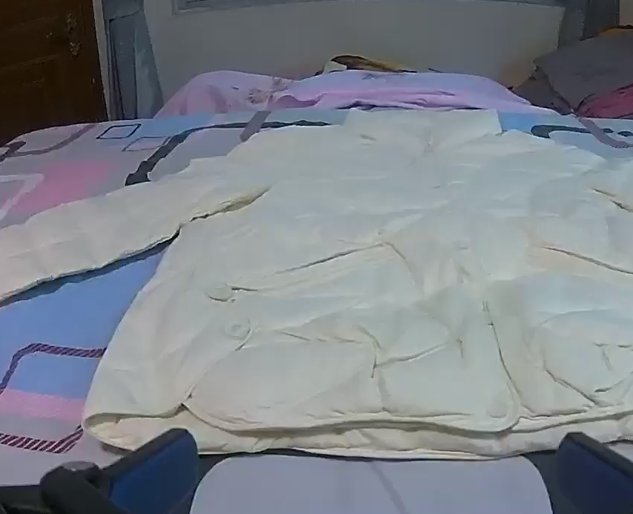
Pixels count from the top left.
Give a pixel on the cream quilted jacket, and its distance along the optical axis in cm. column 429, row 276, 48.1 centimetres
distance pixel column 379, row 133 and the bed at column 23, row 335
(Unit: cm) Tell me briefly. Somewhere around 54.1 centimetres.
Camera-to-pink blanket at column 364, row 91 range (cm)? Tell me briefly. 115.0 centimetres from the camera.
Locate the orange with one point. This image doesn't seem to have an orange in it.
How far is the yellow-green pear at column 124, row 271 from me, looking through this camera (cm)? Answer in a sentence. I don't see a yellow-green pear.
